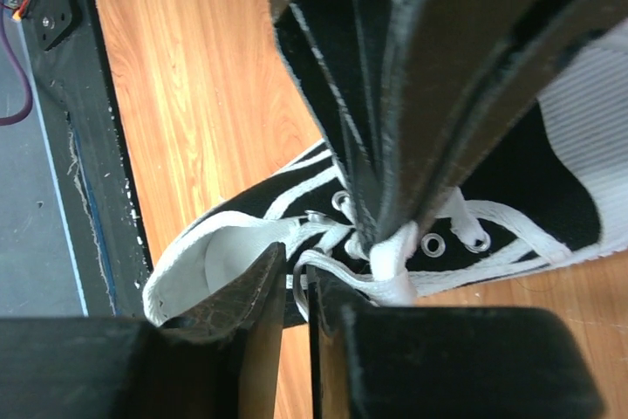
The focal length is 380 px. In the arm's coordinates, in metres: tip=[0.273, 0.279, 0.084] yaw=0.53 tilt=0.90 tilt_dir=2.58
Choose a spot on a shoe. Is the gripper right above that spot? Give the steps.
Shoe: at (571, 194)
Going straight down, the gripper lands at: (365, 226)
Error right in the picture ≈ 0.091 m
Error up in the picture ≈ 0.024 m
Picture right, in the arm's axes = (cos(yaw), sin(yaw)) = (cos(0.53), sin(0.53)) = (0.863, 0.506)
Picture up, in the arm's axes = (-sin(yaw), cos(yaw)) = (-0.506, 0.863)
Move = error right × picture right + error up × picture up = 0.091 × (0.863, 0.506) + 0.024 × (-0.506, 0.863) = (0.066, 0.067) m
Goal = tip + move = (0.273, 0.279) + (0.066, 0.067) = (0.339, 0.346) m
Length of the move = √(0.066² + 0.067²) = 0.094 m
Lined up (within 0.02 m)? 0.094 ≥ 0.02, so no
